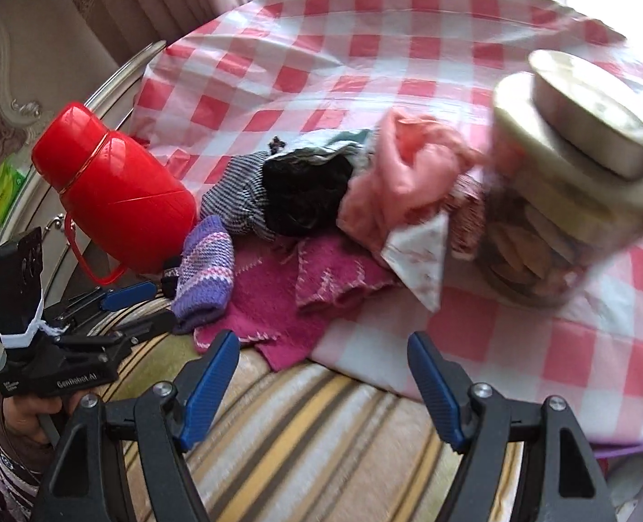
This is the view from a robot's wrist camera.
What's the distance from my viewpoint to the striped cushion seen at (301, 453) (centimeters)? That's 14.0cm.
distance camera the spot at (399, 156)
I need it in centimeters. Around 17.9cm.
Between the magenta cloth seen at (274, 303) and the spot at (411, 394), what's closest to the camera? That's the spot at (411, 394).
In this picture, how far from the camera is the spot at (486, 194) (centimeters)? About 16.1cm.
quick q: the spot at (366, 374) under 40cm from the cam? Yes
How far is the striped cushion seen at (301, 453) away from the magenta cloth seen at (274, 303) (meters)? ~0.135m
